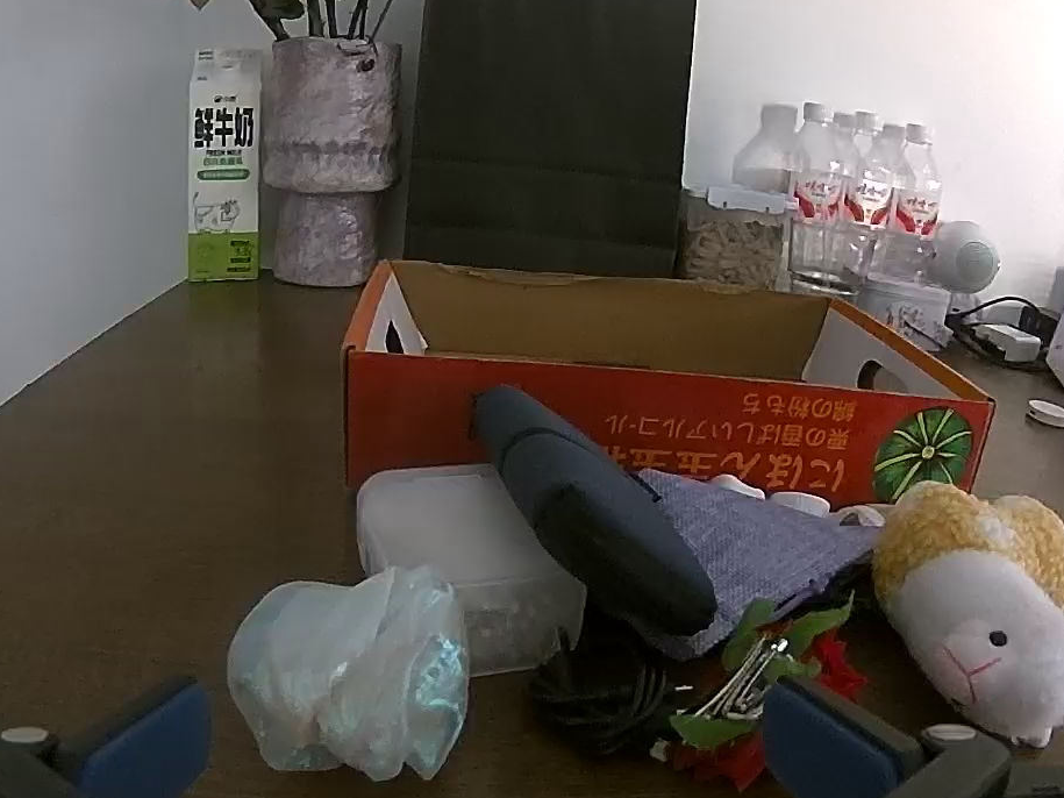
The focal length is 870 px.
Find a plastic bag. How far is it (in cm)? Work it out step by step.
Position in the image: (356, 678)
Edges: (227, 674), (466, 674)
Size in the image = 466 - 227 = 239 px
Physical size ≈ 6.6 cm
Depth = focal length * physical size / size in the image = 870 * 6.6 / 239 = 24.0 cm
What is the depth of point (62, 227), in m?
0.91
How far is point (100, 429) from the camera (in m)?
0.48
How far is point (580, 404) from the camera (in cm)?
39.0
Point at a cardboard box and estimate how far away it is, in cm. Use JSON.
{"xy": [699, 379], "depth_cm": 38.6}
